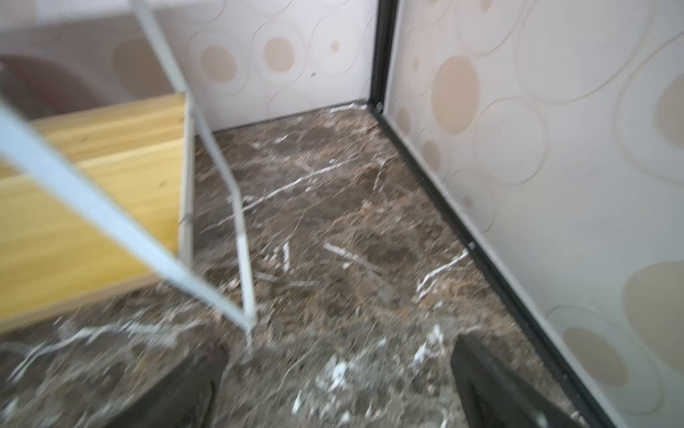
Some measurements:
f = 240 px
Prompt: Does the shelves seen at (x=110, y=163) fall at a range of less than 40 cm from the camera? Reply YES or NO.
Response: YES

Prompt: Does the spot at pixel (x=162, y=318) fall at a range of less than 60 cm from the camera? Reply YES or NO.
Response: YES

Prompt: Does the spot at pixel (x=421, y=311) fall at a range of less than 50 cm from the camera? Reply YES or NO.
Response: YES

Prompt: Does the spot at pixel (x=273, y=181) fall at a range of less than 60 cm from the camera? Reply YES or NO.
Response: YES

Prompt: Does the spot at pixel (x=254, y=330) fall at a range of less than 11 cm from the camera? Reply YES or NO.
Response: NO

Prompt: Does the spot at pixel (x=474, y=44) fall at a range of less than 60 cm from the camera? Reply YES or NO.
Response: YES

